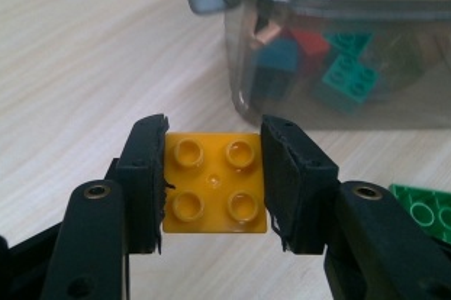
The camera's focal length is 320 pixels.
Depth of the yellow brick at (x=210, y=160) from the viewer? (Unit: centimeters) 10.0 centimeters
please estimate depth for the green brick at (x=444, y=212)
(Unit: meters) 0.185 meters
